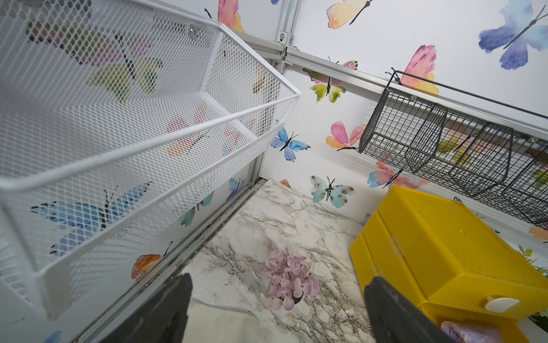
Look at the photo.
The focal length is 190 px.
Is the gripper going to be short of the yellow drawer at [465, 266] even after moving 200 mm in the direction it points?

No

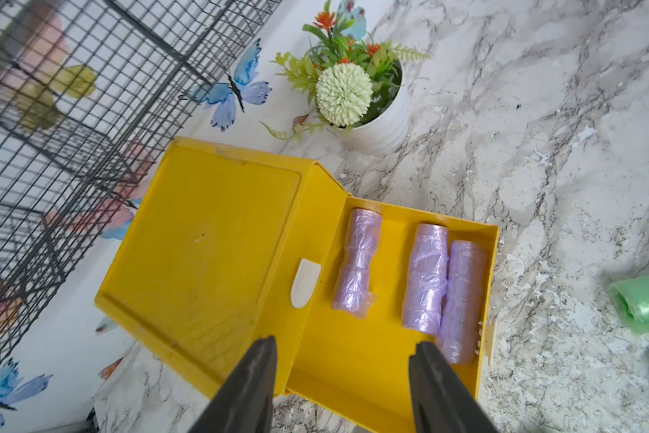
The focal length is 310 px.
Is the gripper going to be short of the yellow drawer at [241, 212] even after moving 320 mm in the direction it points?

No

